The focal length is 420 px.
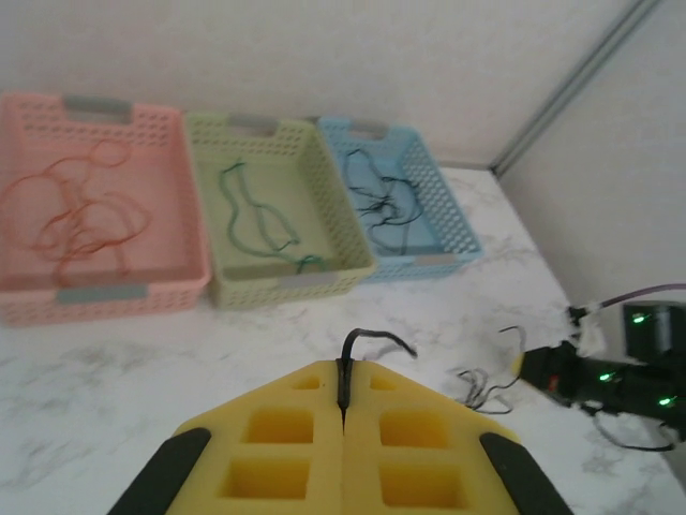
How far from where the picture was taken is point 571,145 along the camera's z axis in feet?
2.81

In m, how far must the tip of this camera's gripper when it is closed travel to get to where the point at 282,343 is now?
0.46

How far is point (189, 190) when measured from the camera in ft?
1.75

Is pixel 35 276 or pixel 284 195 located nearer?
pixel 35 276

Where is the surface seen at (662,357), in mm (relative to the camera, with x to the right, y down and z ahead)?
(327, 103, 420)

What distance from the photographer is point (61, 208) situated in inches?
20.67

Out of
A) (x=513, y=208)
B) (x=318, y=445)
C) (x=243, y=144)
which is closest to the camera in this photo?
(x=318, y=445)

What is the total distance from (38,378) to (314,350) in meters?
0.30

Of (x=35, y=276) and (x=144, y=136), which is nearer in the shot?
(x=35, y=276)

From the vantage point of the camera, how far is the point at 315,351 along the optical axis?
1.796ft

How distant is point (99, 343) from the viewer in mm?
457

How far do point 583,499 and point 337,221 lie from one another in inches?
20.31

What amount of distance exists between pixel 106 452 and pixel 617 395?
535mm

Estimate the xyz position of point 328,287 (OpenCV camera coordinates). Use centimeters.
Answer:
(-1.7, 4.1, 56.4)

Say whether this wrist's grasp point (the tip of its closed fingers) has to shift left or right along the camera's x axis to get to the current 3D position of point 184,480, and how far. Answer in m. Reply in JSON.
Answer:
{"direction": "left", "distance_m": 0.021}

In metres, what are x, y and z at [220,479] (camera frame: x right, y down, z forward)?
(-0.016, 0.030, 0.056)

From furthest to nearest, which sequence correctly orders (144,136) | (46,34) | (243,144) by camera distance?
(243,144) → (144,136) → (46,34)

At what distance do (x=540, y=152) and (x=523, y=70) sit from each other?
21.3 cm

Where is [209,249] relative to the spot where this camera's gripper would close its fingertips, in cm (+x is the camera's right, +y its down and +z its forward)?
(-15.3, -3.8, 38.6)

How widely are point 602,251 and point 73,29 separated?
3.048 ft

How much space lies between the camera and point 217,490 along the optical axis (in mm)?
54

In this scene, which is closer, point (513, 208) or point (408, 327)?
point (408, 327)

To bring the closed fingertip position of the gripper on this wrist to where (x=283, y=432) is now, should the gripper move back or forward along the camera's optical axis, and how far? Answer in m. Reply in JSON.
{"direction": "back", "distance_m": 0.021}

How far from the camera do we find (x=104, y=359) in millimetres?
449

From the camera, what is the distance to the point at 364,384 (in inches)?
3.15

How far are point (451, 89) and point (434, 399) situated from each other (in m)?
0.79

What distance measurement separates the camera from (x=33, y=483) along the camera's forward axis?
0.37m
